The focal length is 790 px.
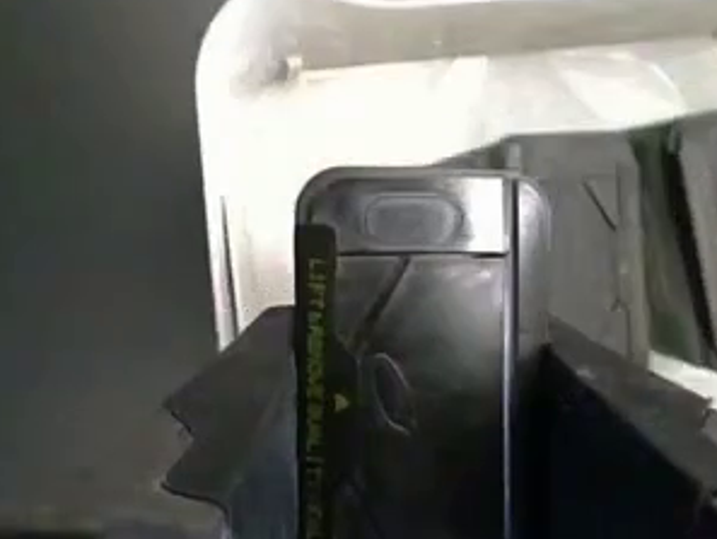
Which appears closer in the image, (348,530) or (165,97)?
(348,530)

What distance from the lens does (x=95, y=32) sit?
0.240 metres

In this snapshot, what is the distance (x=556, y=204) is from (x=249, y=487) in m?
0.121

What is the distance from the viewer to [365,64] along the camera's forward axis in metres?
0.245

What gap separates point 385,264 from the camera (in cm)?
9.2

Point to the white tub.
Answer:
(257, 88)

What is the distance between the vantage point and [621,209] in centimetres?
17.6

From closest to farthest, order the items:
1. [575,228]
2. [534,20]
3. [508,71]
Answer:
[575,228]
[534,20]
[508,71]

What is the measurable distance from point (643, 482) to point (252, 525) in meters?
0.035

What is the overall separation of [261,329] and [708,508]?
0.179ft

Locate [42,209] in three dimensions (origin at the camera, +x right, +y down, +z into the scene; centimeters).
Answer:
(-9.9, -1.9, 24.1)

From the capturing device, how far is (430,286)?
3.63 inches

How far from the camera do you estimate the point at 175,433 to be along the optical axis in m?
0.070

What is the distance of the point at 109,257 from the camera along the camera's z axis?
9.62 inches

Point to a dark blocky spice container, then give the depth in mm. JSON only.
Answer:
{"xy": [411, 378], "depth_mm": 92}

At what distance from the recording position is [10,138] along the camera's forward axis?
0.238 metres

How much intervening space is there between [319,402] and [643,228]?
0.117 meters

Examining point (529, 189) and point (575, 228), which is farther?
point (575, 228)

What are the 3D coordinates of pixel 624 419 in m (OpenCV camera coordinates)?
(0.025, 0.014, 0.075)
